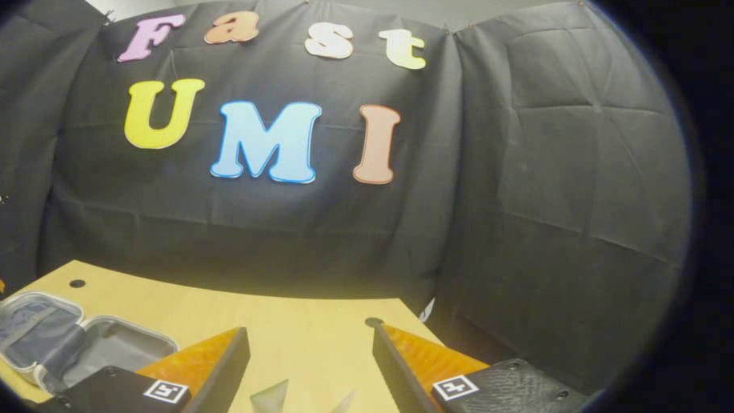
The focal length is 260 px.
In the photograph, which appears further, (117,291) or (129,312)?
(117,291)

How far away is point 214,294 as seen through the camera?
1.997 ft

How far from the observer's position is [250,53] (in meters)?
0.76

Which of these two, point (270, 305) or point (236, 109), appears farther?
point (236, 109)

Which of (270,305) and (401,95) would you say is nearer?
(270,305)

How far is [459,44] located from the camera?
980 millimetres

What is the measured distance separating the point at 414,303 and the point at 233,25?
1537mm

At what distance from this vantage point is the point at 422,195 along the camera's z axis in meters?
0.95

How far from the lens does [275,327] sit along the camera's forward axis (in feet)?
1.77

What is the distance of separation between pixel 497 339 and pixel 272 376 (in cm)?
75.1

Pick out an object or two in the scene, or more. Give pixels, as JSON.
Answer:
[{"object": "suitcase", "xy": [70, 338]}]

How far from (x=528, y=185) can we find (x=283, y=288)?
0.95 m

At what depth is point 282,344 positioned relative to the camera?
0.48m

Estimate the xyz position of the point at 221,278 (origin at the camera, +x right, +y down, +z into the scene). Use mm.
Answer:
(-509, 295, 779)

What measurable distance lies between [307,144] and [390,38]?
68.1cm

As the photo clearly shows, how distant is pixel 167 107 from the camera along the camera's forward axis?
682mm

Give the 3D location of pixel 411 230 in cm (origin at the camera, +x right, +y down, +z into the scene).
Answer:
(16.6, 9.8, 94.7)

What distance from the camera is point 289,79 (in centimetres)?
80.6
